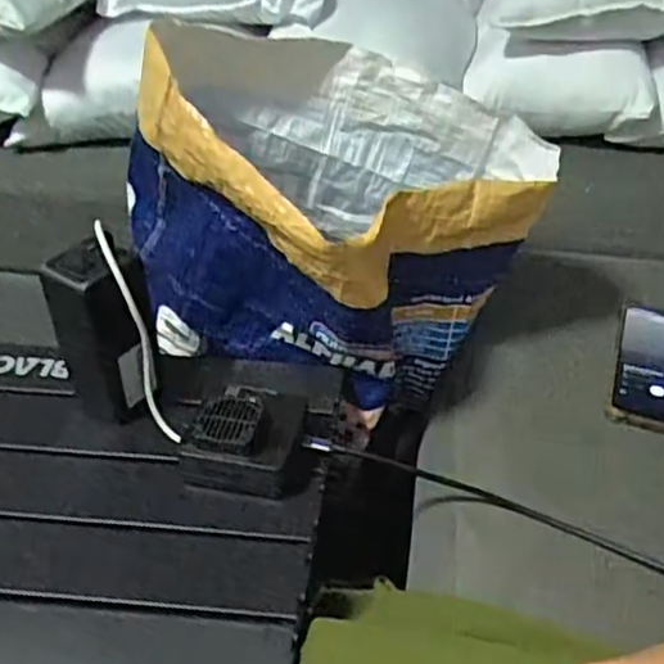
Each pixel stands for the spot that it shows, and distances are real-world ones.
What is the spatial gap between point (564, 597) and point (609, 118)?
676mm

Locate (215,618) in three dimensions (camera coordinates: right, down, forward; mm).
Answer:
(-70, 171, 480)

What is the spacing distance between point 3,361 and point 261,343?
21.4cm

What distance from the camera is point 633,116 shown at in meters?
1.004

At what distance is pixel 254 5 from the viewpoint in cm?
103.9

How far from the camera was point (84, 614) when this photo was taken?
482 millimetres

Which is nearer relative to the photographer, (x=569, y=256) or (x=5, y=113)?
(x=569, y=256)

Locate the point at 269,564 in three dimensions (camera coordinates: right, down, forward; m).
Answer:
(-0.040, 0.149, 0.512)

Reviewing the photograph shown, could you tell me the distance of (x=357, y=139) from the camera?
0.738 m

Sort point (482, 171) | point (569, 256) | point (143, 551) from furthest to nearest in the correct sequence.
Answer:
point (569, 256) → point (482, 171) → point (143, 551)

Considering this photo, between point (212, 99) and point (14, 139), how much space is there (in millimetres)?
472

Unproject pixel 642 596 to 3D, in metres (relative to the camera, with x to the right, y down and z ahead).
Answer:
(0.218, 0.185, 0.550)

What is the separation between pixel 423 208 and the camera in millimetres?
592

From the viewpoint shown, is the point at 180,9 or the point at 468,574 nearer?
the point at 468,574

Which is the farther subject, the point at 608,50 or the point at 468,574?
the point at 608,50

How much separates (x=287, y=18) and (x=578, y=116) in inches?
16.15

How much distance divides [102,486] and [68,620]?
10.0cm

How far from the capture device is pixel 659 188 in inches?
42.84

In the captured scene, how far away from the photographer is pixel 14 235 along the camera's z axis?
107.4 cm

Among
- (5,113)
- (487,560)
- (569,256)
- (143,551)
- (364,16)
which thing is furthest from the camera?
(364,16)

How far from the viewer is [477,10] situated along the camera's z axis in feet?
4.139

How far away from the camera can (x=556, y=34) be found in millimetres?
998

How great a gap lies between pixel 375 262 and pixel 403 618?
0.770 ft
